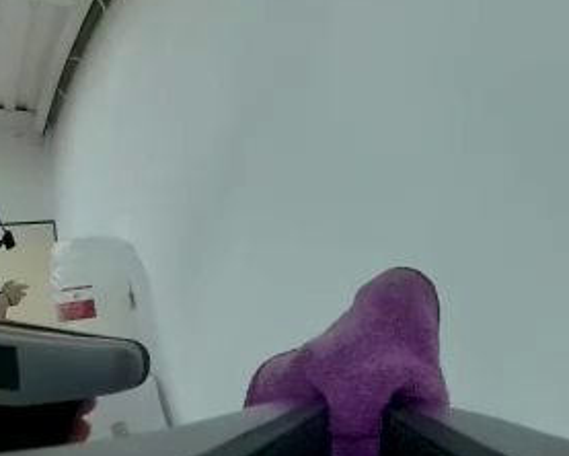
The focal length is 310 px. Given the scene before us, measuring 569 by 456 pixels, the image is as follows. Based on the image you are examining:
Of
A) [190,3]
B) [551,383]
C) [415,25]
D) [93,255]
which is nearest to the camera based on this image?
[551,383]

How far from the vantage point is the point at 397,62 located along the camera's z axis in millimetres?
377

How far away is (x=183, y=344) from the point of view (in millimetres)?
858

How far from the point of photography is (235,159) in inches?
24.83

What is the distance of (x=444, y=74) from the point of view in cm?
33.1

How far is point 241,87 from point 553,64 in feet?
1.782

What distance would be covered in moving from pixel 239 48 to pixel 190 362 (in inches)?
31.08

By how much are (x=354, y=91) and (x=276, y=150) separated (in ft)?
0.568

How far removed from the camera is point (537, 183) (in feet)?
0.851

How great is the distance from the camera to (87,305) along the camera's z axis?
0.981 meters

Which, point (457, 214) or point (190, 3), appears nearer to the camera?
point (457, 214)

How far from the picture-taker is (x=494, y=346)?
0.292m

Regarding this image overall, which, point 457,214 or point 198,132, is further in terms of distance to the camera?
point 198,132

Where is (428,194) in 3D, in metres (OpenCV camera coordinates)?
(0.174, -0.044, 0.352)

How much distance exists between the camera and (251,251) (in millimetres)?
599

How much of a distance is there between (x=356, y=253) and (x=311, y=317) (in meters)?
0.141

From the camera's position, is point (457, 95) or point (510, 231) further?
point (457, 95)

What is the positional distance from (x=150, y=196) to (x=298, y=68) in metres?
0.643

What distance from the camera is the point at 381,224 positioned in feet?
1.310

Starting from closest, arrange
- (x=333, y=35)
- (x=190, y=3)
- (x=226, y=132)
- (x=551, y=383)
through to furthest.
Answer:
(x=551, y=383) < (x=333, y=35) < (x=226, y=132) < (x=190, y=3)

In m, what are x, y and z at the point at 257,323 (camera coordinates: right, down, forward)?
(-0.056, 0.183, 0.598)

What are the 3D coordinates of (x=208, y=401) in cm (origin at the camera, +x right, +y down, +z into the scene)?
(-22.4, 46.0, 79.2)
